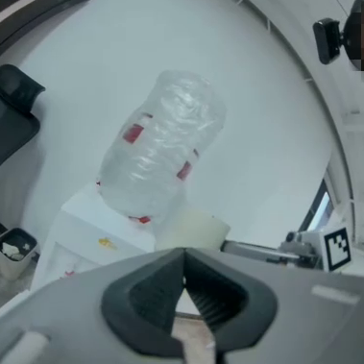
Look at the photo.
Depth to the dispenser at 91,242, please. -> About 31.2 centimeters from the camera.
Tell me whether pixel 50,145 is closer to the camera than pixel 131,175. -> no
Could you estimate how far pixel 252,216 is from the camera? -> Depth: 106.8 centimeters.
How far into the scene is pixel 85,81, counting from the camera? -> Pixel 85,81 sits about 60.2 centimeters away.
